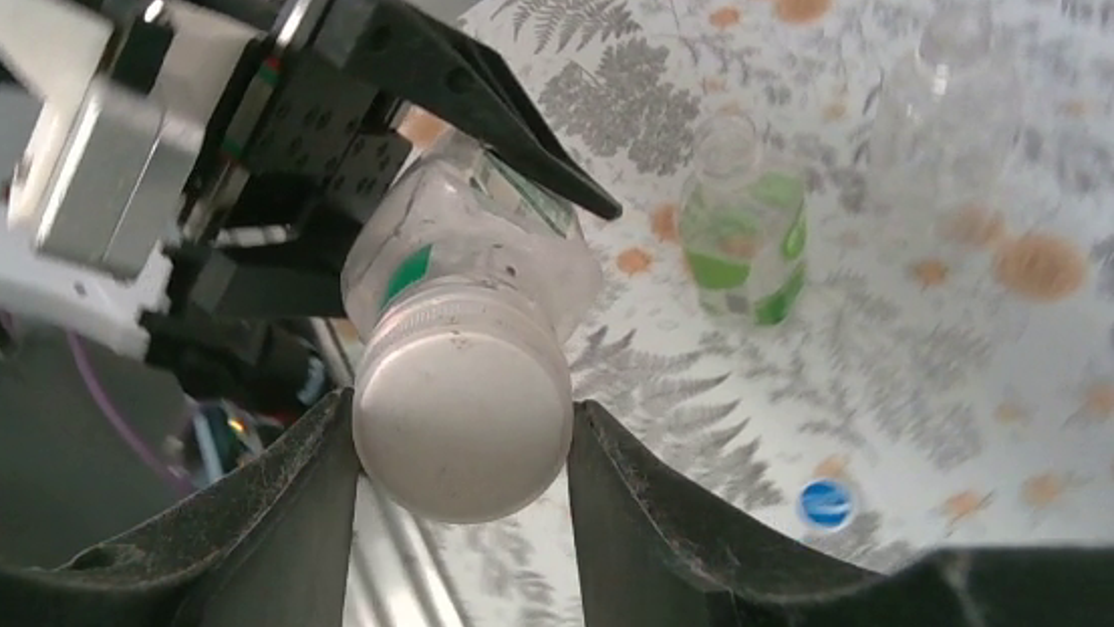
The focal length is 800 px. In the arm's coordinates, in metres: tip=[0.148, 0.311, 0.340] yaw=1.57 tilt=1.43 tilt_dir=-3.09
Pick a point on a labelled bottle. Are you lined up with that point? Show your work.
Labelled bottle: pixel (744, 226)
Going straight down, the gripper lands at: (464, 411)
Gap right in the image: about 0.058 m
Gap up in the image: about 0.174 m
Image right, in the arm's axes = (cos(yaw), sin(yaw)) = (cos(1.57), sin(1.57)) = (0.001, 1.000)
Image up, in the arm's axes = (-sin(yaw), cos(yaw)) = (-1.000, 0.001)
Move = gap right * image right + gap up * image up = 0.058 * (0.001, 1.000) + 0.174 * (-1.000, 0.001) = (-0.174, 0.058) m
New position = tip + move = (0.148, 0.311) + (-0.174, 0.058) = (-0.026, 0.369) m
Length of the move = sqrt((-0.174)^2 + 0.058^2) = 0.183 m
Lined up (within 0.02 m)? 0.183 >= 0.02, so no
